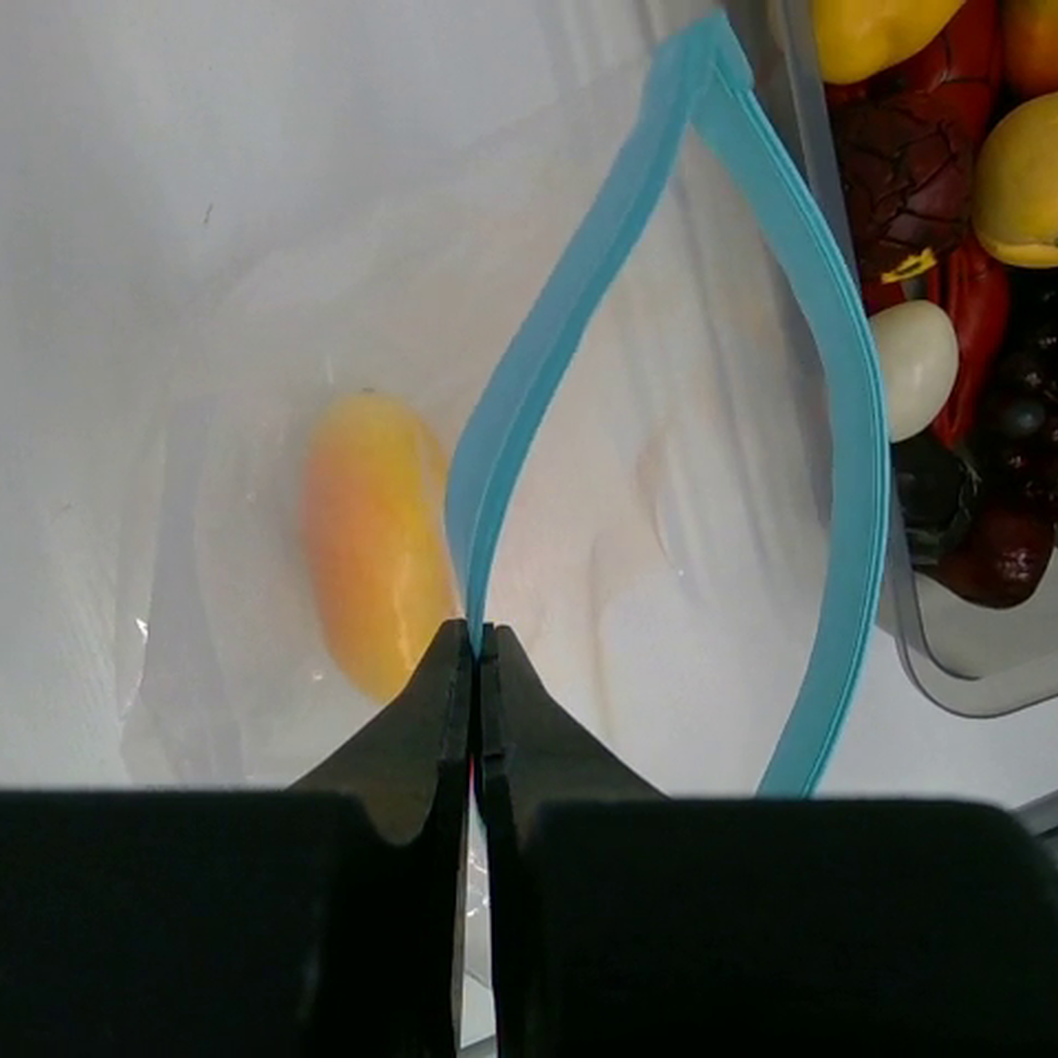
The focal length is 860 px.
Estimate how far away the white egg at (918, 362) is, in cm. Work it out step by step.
Actual size: about 4.8 cm
Edge pixels: (907, 302), (930, 421)
Apparent size = sqrt((930 - 907)^2 + (421 - 302)^2) = 121 px
Distance from the camera = focal length * actual size / apparent size = 860 * 4.8 / 121 = 34.1 cm
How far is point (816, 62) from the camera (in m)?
0.298
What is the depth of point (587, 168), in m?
0.373
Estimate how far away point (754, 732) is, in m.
0.422
